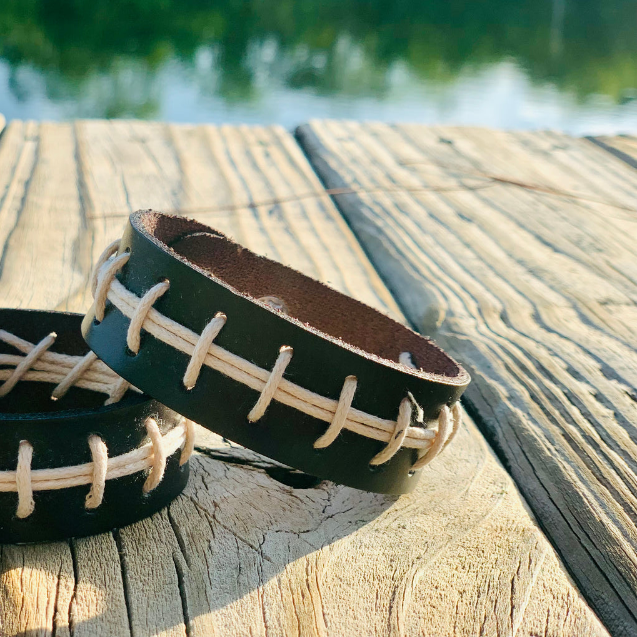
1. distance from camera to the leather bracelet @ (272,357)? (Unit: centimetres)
About 22.3 centimetres
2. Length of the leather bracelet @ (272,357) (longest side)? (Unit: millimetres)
About 67 millimetres
